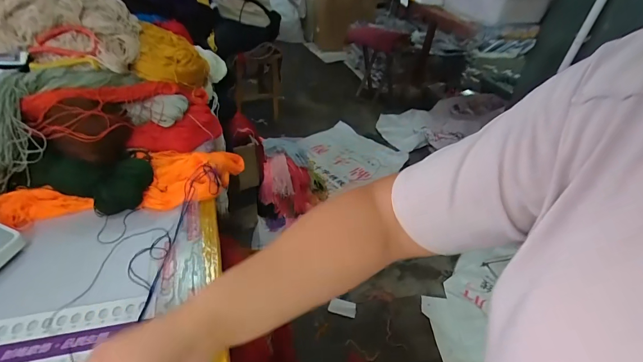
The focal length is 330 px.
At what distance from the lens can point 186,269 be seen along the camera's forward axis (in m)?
0.43

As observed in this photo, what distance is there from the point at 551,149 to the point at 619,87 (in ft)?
0.16

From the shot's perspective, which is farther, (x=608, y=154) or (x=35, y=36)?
(x=35, y=36)

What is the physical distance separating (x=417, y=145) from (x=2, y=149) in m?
1.71

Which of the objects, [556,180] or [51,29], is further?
[51,29]

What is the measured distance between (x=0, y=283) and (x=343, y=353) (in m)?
0.80

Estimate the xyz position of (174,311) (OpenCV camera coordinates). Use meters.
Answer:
(-0.122, 0.109, 0.276)

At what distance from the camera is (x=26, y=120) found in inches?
18.26

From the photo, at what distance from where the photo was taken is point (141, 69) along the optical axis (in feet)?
1.80

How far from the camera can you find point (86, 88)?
0.49 m

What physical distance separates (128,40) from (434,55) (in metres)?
2.22

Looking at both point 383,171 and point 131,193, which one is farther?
point 383,171

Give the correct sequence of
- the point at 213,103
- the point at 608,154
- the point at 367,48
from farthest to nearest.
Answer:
the point at 367,48 → the point at 213,103 → the point at 608,154

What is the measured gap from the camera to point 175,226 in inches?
19.03

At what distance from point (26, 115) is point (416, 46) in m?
2.12

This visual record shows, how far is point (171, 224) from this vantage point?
0.48 meters

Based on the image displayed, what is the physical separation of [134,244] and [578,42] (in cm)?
136.6

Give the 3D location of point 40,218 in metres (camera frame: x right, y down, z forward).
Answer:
(-0.392, 0.052, 0.463)

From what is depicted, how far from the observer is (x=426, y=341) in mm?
1005

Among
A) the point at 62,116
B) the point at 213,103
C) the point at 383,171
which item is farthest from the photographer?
the point at 383,171

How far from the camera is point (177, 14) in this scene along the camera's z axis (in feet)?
2.86

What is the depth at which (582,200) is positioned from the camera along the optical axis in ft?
0.68

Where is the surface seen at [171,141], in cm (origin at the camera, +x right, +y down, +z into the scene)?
(-25.0, -6.6, 55.4)
